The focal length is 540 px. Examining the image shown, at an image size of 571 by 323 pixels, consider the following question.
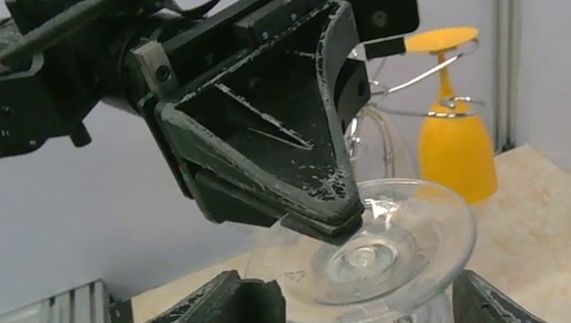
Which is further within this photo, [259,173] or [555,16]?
[555,16]

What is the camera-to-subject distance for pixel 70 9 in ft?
0.84

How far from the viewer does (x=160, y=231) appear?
859mm

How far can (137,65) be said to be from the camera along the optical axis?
214 millimetres

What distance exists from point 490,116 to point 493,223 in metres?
0.25

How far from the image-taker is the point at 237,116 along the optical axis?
0.21m

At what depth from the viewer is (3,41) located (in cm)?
30.7

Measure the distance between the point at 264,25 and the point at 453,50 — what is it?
30.6 centimetres

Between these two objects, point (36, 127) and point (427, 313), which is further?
point (427, 313)

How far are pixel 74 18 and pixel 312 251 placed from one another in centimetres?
15.8

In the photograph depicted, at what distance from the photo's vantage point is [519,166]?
867mm

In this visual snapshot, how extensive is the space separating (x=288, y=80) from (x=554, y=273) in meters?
0.59

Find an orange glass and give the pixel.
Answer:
(453, 142)

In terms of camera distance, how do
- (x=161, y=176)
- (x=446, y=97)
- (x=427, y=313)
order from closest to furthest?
1. (x=446, y=97)
2. (x=427, y=313)
3. (x=161, y=176)

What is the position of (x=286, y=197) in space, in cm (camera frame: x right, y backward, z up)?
(0.1, -17.6, -1.2)

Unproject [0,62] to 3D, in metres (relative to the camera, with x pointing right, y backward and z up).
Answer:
(-0.128, -0.269, 0.044)

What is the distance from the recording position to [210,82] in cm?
21.0

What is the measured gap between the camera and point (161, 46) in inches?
8.20
